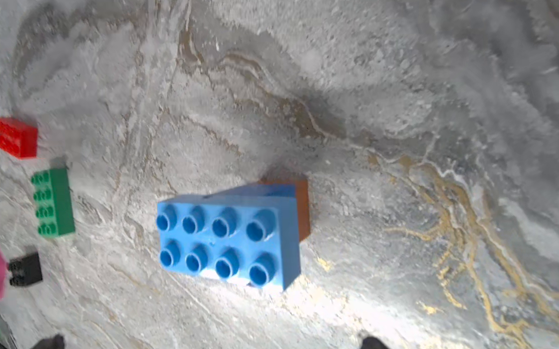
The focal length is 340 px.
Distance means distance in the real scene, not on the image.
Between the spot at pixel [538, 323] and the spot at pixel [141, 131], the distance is 25.4 cm.
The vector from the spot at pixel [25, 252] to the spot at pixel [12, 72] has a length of 19.5 cm.
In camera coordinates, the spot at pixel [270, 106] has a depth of 21.1 cm.
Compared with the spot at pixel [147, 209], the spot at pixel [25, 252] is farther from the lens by 8.4 cm.
